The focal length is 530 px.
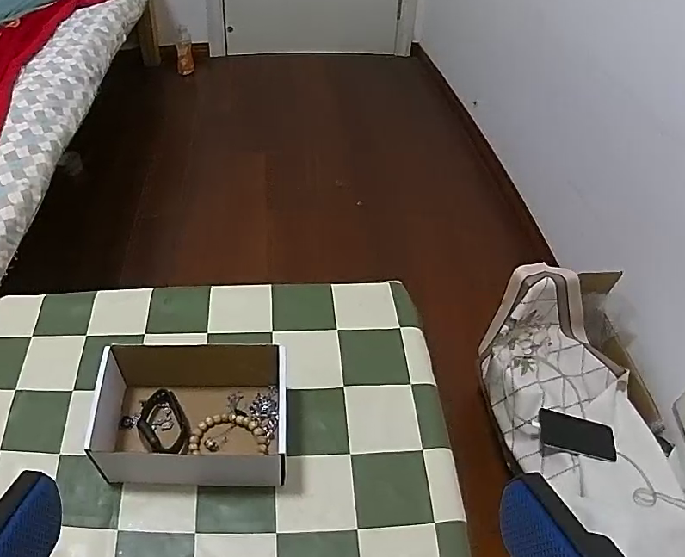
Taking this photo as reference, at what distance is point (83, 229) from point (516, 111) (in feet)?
4.375

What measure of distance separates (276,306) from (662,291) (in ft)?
2.492

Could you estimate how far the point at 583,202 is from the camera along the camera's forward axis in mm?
1197

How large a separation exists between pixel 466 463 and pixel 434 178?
0.983 meters

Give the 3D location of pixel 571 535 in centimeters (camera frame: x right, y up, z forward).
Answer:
(4.6, -4.8, 8.7)

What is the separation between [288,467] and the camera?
1.654 feet

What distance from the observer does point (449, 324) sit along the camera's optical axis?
126.6 centimetres

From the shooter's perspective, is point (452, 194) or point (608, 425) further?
point (452, 194)

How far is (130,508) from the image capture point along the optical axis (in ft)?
1.485

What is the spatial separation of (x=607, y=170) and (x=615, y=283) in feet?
0.916

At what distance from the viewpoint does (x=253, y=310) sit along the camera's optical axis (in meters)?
0.646

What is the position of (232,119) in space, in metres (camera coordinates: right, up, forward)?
(-0.395, 0.597, 1.887)

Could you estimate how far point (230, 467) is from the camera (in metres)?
0.451

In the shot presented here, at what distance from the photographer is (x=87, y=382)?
54.9cm

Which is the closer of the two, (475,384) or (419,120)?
(475,384)

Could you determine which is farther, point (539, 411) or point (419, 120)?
point (419, 120)

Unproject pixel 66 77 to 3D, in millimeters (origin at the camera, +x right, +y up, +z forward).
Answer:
(-660, 514, 1117)

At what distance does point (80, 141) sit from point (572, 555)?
2017 millimetres

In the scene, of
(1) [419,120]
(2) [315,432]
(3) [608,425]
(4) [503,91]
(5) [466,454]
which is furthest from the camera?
(1) [419,120]

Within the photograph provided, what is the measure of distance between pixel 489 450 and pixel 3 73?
4.685ft

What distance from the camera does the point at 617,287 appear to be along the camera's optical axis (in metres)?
1.062

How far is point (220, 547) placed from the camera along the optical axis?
0.437m

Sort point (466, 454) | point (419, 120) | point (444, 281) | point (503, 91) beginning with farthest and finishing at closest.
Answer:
point (419, 120) > point (503, 91) > point (444, 281) > point (466, 454)
